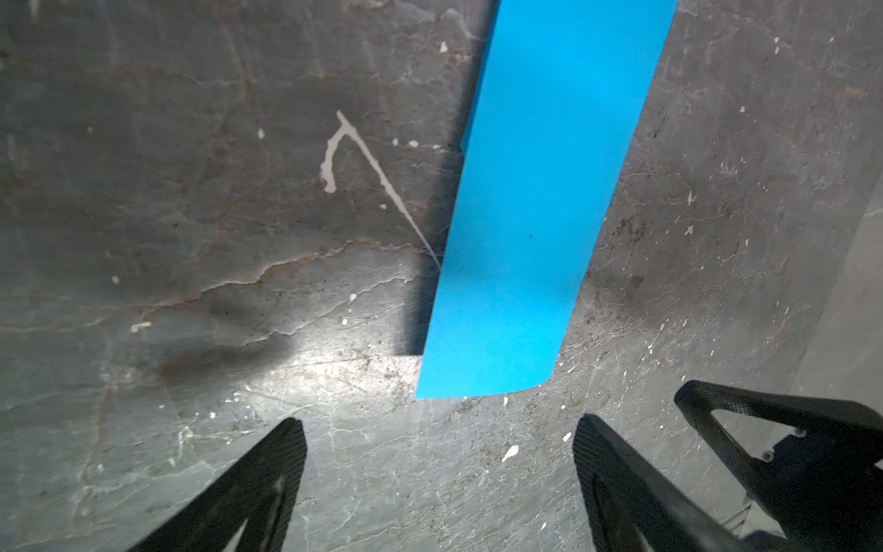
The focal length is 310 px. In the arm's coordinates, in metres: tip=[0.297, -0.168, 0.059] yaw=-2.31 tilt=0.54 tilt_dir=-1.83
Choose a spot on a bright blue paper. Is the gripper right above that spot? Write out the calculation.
Bright blue paper: at (571, 60)
Spot straight below the gripper: (386, 363)
Offset right in the picture ≈ 0.083 m
Offset up in the picture ≈ 0.120 m
Picture right, in the arm's axes = (cos(yaw), sin(yaw)) = (cos(-2.31), sin(-2.31)) = (-0.674, -0.739)
Picture up, in the arm's axes = (-sin(yaw), cos(yaw)) = (0.739, -0.674)
Move = offset right * picture right + offset up * picture up = 0.083 * (-0.674, -0.739) + 0.120 * (0.739, -0.674) = (0.033, -0.142) m
Target = tip + move = (0.297, -0.168) + (0.033, -0.142) = (0.330, -0.310) m
Length of the move = sqrt(0.033^2 + (-0.142)^2) = 0.146 m
Lined up (within 0.02 m)? 0.146 >= 0.02, so no
